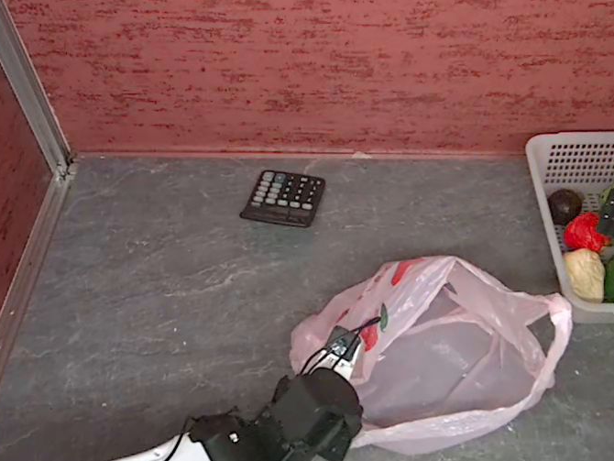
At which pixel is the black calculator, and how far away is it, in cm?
(288, 197), 115.3 cm
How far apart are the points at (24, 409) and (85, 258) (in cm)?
26.3
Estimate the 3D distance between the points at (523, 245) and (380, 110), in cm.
34.3
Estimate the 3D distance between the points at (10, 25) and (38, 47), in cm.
5.5
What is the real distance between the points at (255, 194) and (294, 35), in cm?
27.9
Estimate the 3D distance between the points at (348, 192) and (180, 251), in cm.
31.3
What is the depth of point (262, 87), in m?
1.14
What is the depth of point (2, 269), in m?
1.10
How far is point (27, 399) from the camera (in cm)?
93.2
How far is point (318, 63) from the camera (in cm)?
110.8
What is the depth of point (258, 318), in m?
1.02
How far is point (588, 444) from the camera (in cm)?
90.0
